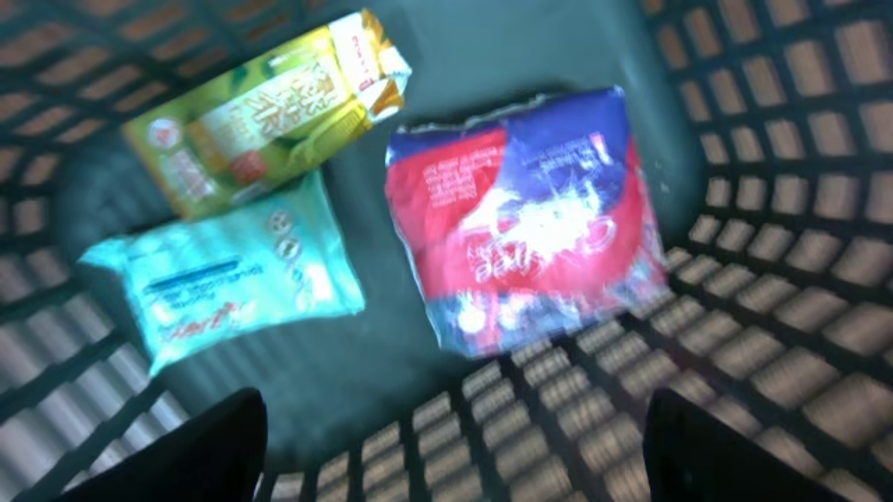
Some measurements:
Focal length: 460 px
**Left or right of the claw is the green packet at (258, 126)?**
Hmm, left.

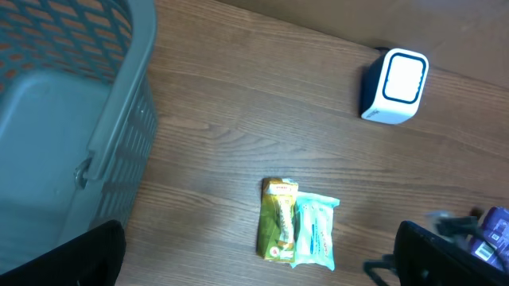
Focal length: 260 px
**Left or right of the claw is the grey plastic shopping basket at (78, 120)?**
Hmm, left.

